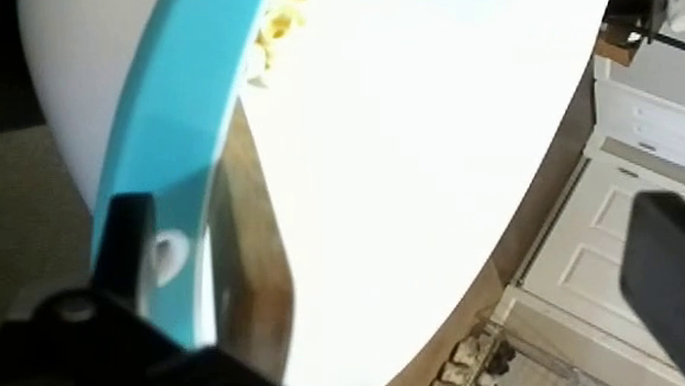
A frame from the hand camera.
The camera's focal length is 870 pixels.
Estimate the camera's range to the spot at <241, 336>. [centimeters] Tell me briefly.

About 18.3 centimetres.

Compute the depth of the spot at <557, 303> in camera coordinates. [centimeters] Tell me briefly.

Around 452.1 centimetres.

What's the z-distance of the spot at <224, 354> from the camera? [centimeters] Tell me briefly.

Estimated at 9.9 centimetres.

Any idea how far the spot at <241, 336> is from the spot at <666, 292>? [centimeters] Tell me briefly.

Close to 8.1 centimetres.

